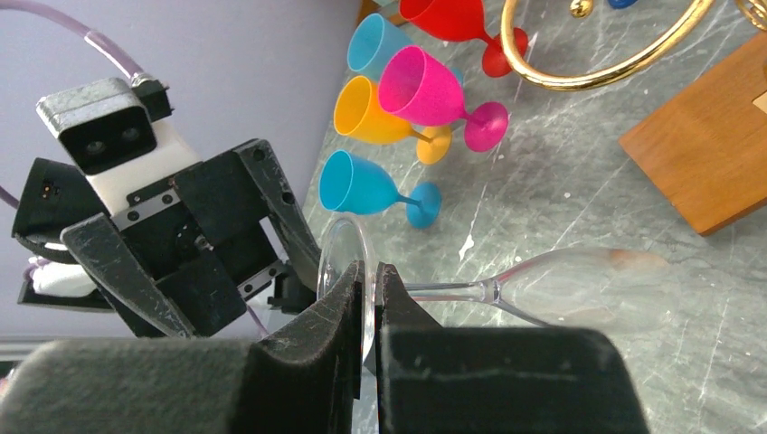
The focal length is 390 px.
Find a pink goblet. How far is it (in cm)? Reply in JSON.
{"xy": [427, 95], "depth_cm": 43.9}
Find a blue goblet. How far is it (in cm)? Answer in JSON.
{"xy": [358, 187], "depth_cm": 50.0}
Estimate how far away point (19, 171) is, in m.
0.635
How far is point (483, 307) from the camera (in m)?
0.502
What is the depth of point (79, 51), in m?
0.649
